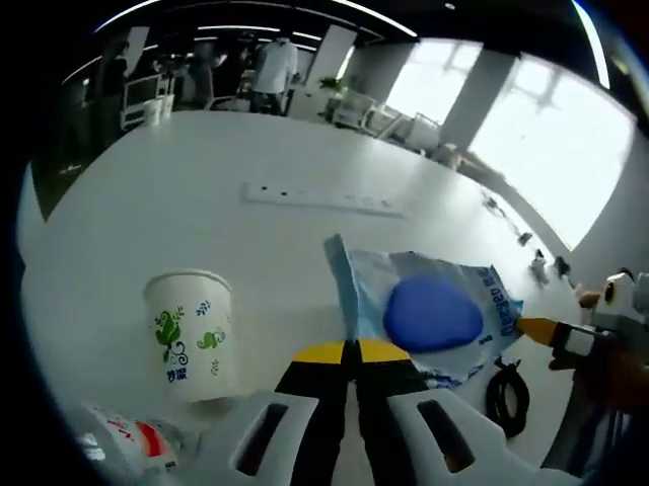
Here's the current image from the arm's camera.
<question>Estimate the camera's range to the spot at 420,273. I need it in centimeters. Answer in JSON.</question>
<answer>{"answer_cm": 18}</answer>
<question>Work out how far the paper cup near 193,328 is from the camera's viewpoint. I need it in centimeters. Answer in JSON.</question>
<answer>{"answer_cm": 10}</answer>
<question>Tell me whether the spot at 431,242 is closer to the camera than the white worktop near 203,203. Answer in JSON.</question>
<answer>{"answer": false}</answer>
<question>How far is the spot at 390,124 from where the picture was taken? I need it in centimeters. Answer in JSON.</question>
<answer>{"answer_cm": 141}</answer>
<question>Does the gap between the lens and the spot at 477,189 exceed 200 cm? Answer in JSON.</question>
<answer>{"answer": false}</answer>
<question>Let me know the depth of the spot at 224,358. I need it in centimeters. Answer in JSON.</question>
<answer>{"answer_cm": 10}</answer>
